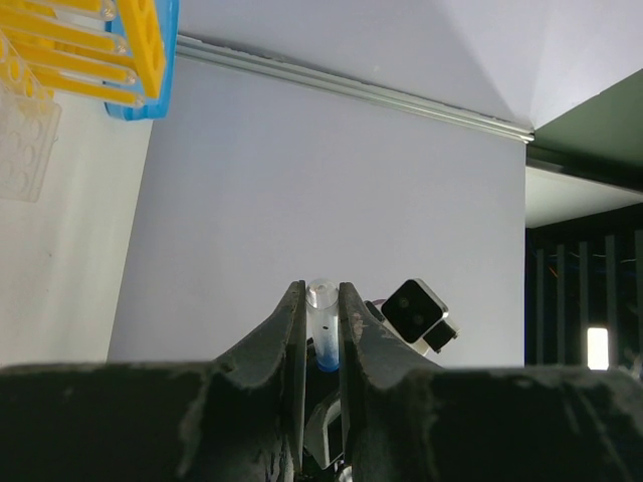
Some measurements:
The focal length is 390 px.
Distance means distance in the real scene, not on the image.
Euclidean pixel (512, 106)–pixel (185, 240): 86.7 centimetres
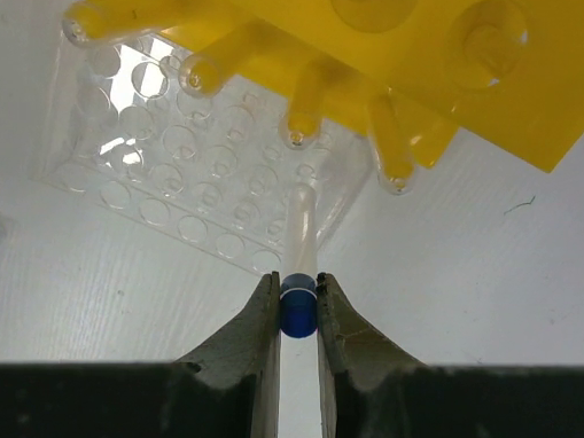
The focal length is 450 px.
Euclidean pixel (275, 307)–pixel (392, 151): 6.7 centimetres
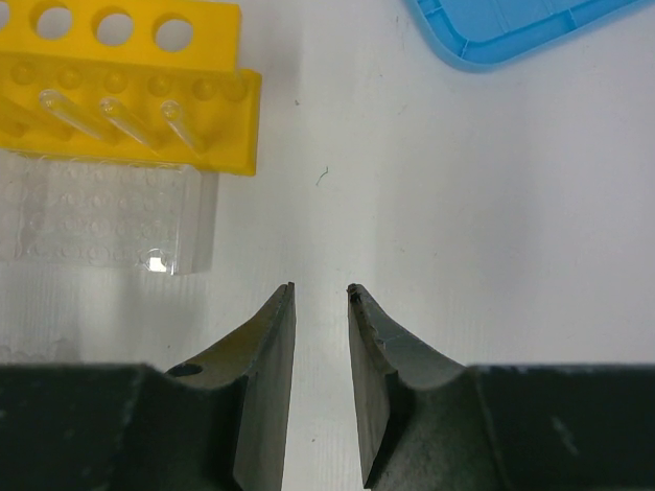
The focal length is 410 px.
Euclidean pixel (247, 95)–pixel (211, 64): 7.8 centimetres
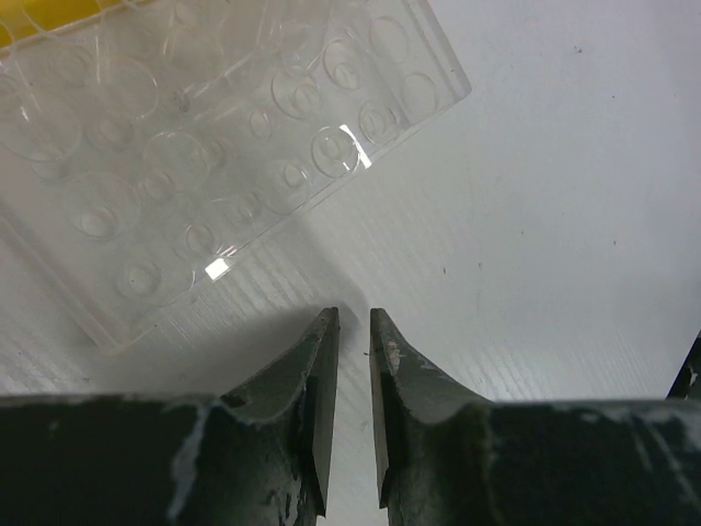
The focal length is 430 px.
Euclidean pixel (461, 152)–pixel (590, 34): 13.2 centimetres
